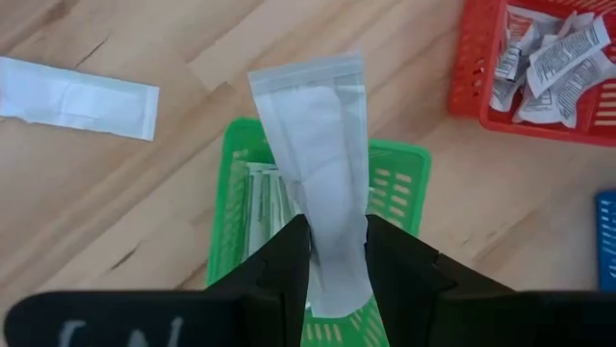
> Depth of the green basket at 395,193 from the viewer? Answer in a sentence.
In this image, the depth of the green basket at 395,193 is roughly 7.7 inches.
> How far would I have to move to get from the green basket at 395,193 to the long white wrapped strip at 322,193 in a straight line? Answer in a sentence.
Going straight from the green basket at 395,193 to the long white wrapped strip at 322,193 covers 4.2 inches.
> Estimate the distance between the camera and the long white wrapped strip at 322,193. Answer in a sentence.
The long white wrapped strip at 322,193 lies at roughly 3.9 inches from the camera.
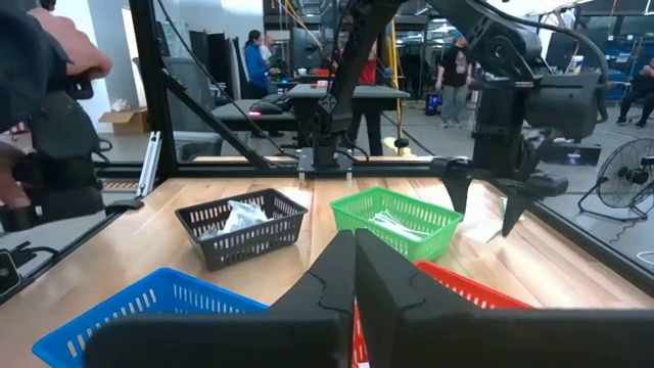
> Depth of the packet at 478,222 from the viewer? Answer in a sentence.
In this image, the depth of the packet at 478,222 is roughly 21.7 inches.
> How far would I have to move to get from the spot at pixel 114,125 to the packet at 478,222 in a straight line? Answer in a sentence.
Going straight from the spot at pixel 114,125 to the packet at 478,222 covers 169.4 inches.
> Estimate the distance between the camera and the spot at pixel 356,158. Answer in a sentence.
The spot at pixel 356,158 lies at roughly 33.9 inches from the camera.
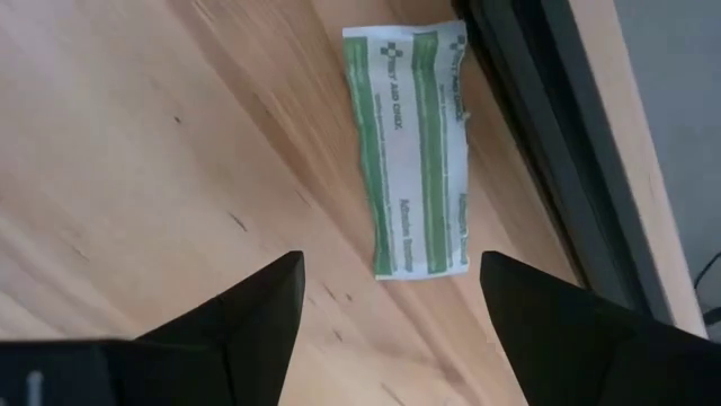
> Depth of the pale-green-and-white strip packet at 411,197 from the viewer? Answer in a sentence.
In this image, the depth of the pale-green-and-white strip packet at 411,197 is roughly 4.7 inches.
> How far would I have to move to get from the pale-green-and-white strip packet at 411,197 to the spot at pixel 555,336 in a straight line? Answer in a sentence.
Going straight from the pale-green-and-white strip packet at 411,197 to the spot at pixel 555,336 covers 2.4 inches.
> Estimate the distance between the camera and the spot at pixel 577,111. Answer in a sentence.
The spot at pixel 577,111 lies at roughly 3.9 inches from the camera.
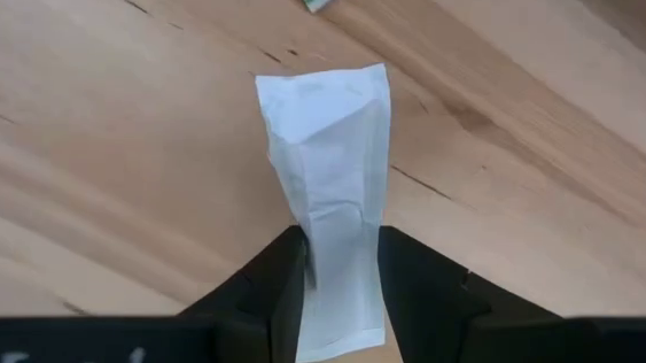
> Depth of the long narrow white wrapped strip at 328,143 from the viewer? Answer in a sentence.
In this image, the depth of the long narrow white wrapped strip at 328,143 is roughly 4.1 inches.
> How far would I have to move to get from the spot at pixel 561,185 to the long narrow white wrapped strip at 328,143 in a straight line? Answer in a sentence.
Going straight from the spot at pixel 561,185 to the long narrow white wrapped strip at 328,143 covers 3.4 inches.
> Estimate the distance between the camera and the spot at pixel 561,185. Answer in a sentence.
The spot at pixel 561,185 lies at roughly 5.2 inches from the camera.
